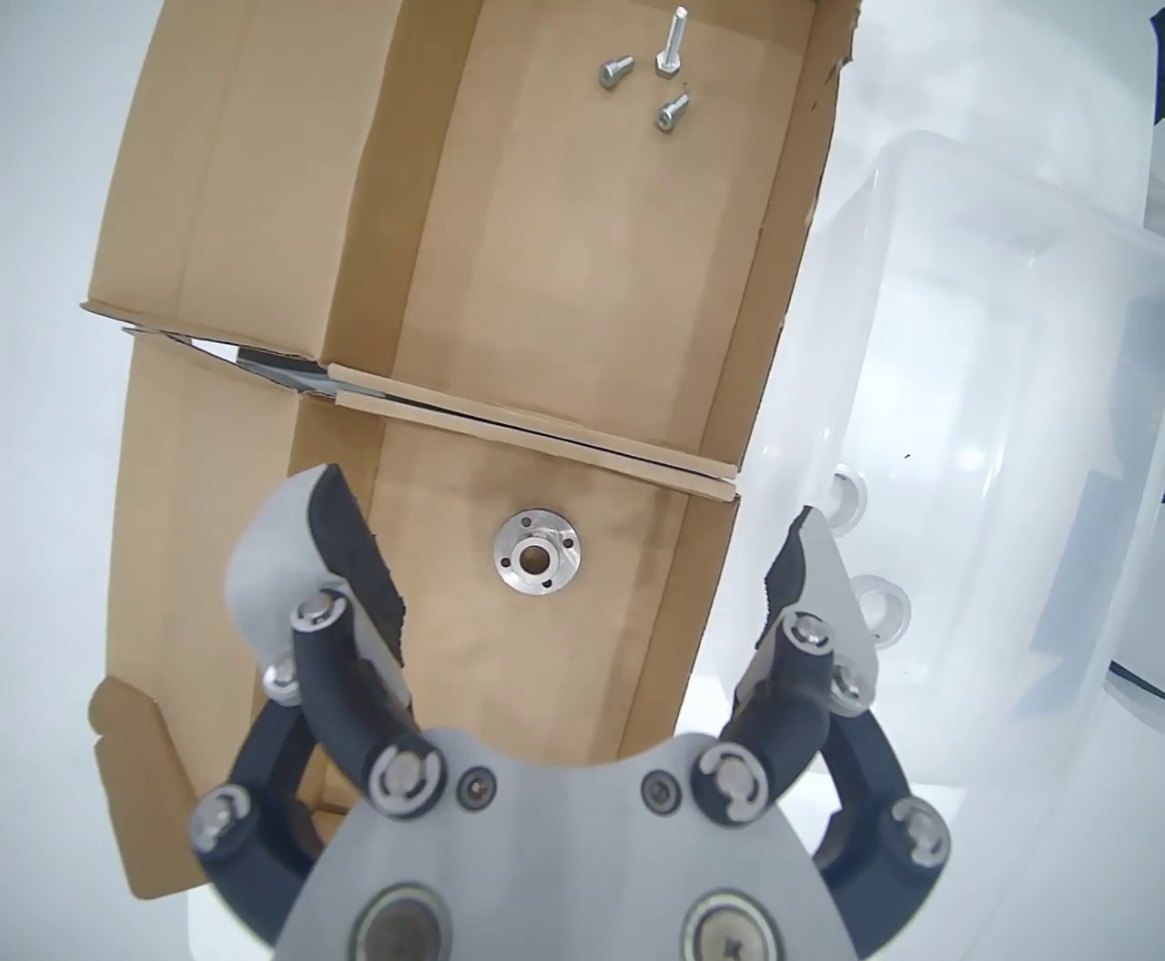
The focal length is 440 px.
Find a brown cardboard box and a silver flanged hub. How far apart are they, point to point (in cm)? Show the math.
Brown cardboard box: at (419, 198), depth ≈ 24.8 cm
Silver flanged hub: at (535, 545), depth ≈ 26.2 cm
Difference in the image plane ≈ 21.5 cm
Depth difference = 26.2 - 24.8 = 1.4 cm
Straight-line distance = sqrt(difference in the image plane^2 + depth difference^2) = sqrt(21.5^2 + 1.4^2) = 21.5 cm
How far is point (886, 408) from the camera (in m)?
0.28
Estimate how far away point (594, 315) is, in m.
0.27
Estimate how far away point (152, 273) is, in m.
0.29
